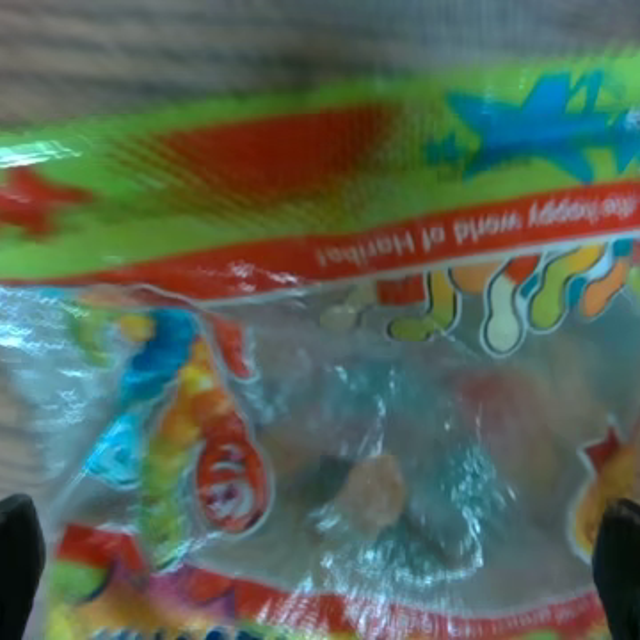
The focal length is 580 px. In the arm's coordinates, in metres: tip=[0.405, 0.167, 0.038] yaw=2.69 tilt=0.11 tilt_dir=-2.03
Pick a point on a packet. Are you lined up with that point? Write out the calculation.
Packet: pixel (322, 272)
Where the gripper would land: (314, 448)
Gap right in the image ≈ 0.000 m
Gap up in the image ≈ 0.036 m
Image right, in the arm's axes = (cos(yaw), sin(yaw)) = (cos(2.69), sin(2.69)) = (-0.900, 0.436)
Image up, in the arm's axes = (-sin(yaw), cos(yaw)) = (-0.436, -0.900)
Move = gap right · image right + gap up · image up = 0.000 · (-0.900, 0.436) + 0.036 · (-0.436, -0.900) = (-0.016, -0.032) m
New position = tip + move = (0.405, 0.167) + (-0.016, -0.032) = (0.389, 0.135) m
Length of the move = √((-0.016)² + (-0.032)²) = 0.036 m
Lined up (within 0.02 m)? 0.036 ≥ 0.02, so no
